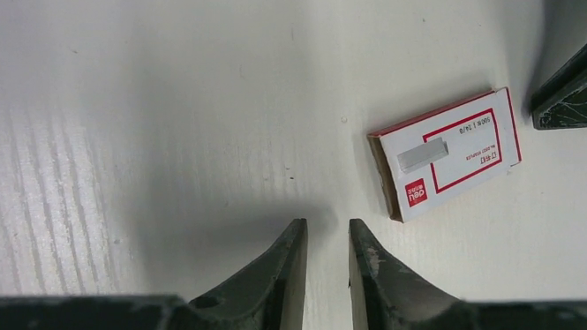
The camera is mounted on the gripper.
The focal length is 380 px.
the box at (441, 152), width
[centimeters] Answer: 4 centimeters
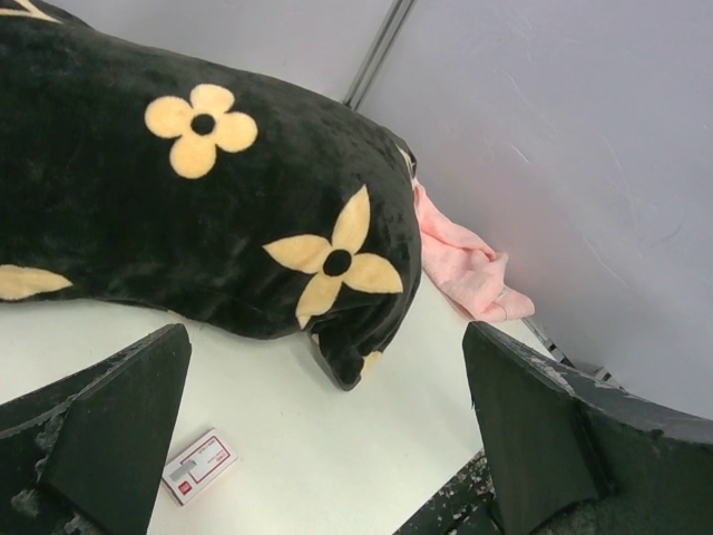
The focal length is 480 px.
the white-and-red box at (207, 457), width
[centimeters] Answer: 4 centimeters
